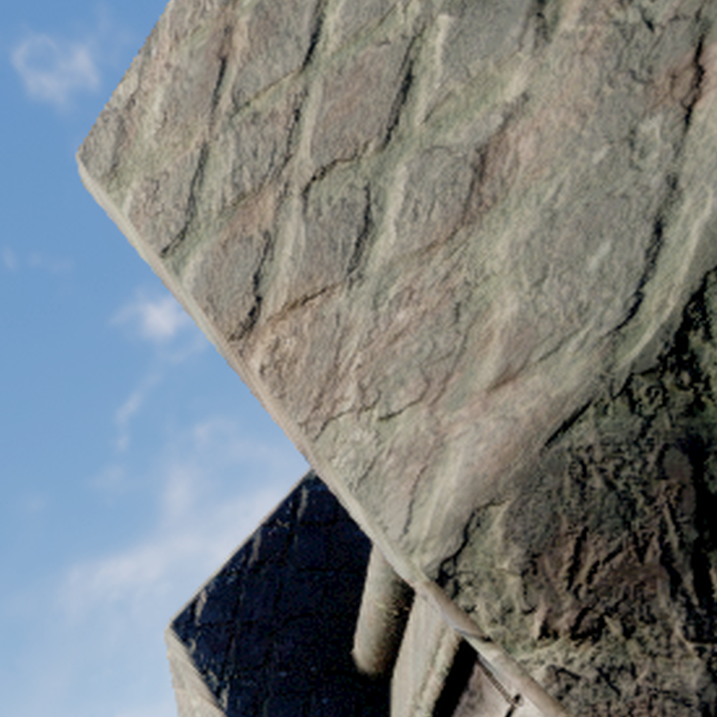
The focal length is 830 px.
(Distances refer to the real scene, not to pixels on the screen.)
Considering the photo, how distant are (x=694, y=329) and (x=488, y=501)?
30 centimetres

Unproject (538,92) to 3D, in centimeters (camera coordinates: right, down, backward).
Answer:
(22, -33, -121)

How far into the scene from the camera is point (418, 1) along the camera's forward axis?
137cm

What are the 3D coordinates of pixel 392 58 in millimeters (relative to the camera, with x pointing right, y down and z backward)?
(40, -424, -1367)

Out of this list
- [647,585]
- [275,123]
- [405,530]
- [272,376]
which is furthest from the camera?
[275,123]

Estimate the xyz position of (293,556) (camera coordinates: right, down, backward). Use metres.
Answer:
(-0.27, 0.82, -3.32)

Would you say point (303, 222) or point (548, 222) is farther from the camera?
point (303, 222)

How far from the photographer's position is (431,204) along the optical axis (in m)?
1.25

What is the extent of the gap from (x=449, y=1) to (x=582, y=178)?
0.38m

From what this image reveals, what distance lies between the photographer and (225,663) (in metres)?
2.93

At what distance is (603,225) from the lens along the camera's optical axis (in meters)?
1.10

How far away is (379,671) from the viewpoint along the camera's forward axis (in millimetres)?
2842

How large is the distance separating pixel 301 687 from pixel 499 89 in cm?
229

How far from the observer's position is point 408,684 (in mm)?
2455

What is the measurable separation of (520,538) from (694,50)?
0.60 meters

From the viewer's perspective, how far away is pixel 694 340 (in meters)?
1.03

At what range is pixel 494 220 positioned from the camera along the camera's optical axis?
1.19 m

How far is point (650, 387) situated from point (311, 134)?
2.23 feet

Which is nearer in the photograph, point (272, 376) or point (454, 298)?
point (454, 298)

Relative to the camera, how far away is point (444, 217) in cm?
123

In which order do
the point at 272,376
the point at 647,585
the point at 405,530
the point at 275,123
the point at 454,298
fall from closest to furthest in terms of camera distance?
the point at 647,585
the point at 405,530
the point at 454,298
the point at 272,376
the point at 275,123

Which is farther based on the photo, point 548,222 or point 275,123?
point 275,123

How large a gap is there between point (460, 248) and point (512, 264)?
8cm
